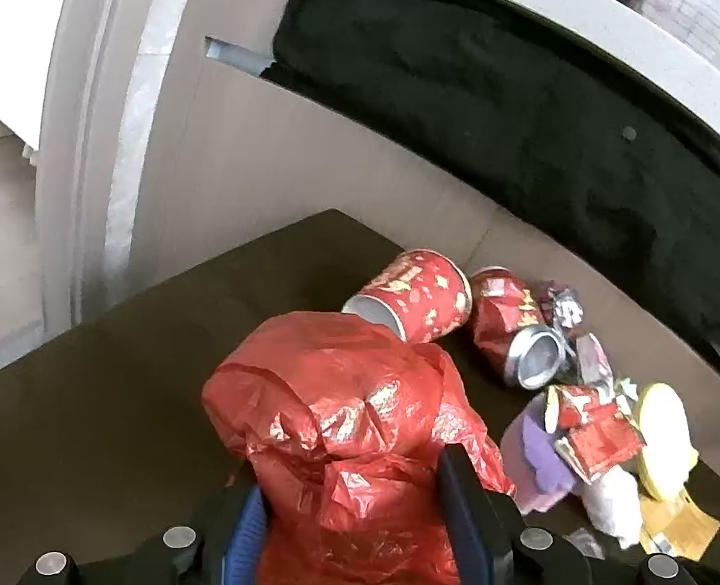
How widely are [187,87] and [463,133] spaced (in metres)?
0.39

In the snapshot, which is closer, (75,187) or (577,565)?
(577,565)

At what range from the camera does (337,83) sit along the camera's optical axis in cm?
43.6

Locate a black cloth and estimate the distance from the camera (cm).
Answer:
(498, 101), 37.2 cm

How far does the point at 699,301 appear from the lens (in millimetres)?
341

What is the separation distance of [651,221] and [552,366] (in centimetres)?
16.7

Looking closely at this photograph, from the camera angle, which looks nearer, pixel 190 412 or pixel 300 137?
pixel 190 412

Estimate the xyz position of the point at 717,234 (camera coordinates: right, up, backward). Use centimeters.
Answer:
(33.5, 6.4, -31.4)

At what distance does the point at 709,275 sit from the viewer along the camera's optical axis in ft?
1.08

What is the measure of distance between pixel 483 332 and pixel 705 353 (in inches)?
10.70

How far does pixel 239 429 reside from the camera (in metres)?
0.10

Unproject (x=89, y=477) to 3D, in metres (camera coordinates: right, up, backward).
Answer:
(-0.124, -0.081, -0.161)

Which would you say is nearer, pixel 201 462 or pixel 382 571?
pixel 382 571

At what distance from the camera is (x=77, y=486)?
0.15 m

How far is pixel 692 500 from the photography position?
1.034ft

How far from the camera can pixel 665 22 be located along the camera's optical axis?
64.1cm

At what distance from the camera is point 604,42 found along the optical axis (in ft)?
0.98

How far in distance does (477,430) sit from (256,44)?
1.709ft

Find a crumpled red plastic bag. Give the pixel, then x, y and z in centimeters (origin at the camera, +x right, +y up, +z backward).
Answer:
(354,425), at (-0.1, -3.1, -9.9)
